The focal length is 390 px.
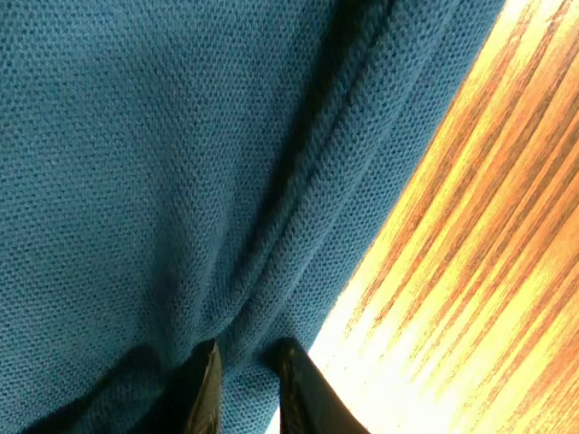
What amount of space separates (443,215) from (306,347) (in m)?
0.049

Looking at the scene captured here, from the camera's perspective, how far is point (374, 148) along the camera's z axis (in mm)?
87

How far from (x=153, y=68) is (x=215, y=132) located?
0.017 meters

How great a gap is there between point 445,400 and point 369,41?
0.372ft

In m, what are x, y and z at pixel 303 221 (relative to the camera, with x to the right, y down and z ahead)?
(0.003, 0.001, 0.088)

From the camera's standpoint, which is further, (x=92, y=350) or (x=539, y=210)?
(x=539, y=210)

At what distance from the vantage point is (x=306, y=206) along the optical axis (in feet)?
0.285

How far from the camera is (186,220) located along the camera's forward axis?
8.4 cm

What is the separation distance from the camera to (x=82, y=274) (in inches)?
3.23

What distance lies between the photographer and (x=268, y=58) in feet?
0.261

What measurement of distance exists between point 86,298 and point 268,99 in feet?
0.196

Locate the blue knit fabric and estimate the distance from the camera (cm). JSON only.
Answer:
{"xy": [85, 181], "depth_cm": 7.6}

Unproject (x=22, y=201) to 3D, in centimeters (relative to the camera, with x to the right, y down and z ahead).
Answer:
(-5.3, -0.3, 7.2)

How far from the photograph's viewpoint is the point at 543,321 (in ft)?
0.433

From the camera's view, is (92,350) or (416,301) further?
(416,301)

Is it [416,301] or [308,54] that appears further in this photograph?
[416,301]

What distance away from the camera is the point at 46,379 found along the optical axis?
0.087 meters

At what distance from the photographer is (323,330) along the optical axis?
0.106 m
